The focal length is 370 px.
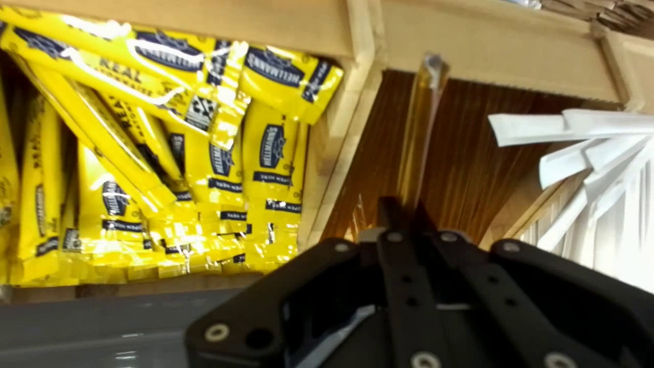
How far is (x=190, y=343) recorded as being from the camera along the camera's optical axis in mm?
81

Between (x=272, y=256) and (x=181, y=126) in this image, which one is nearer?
(x=181, y=126)

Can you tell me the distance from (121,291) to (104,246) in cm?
4.1

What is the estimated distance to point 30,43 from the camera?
0.466ft

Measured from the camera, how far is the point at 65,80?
152 millimetres

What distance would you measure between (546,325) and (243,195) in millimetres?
152

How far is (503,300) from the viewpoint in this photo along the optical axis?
8.9cm

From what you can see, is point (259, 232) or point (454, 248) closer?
point (454, 248)

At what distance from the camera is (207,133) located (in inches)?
6.48

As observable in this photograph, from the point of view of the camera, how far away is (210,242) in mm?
227

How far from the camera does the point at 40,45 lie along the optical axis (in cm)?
14.3

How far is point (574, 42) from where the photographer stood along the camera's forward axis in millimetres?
215

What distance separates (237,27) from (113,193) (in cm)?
10.5

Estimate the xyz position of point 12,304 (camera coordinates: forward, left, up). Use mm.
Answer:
(207, 175, -66)

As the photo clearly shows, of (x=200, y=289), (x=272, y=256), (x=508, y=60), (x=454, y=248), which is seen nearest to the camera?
(x=454, y=248)

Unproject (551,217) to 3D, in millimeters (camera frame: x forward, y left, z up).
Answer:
(275, -162, -24)

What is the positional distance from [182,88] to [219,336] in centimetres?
10.8

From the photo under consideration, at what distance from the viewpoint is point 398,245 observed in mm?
122

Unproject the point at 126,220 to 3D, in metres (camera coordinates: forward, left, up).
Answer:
(0.191, 0.104, -0.018)

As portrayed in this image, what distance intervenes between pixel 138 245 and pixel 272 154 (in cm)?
9.0

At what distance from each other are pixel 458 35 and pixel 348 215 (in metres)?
0.13

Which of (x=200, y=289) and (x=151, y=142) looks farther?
(x=200, y=289)

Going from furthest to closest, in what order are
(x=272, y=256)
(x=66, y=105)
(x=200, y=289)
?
(x=200, y=289) > (x=272, y=256) > (x=66, y=105)
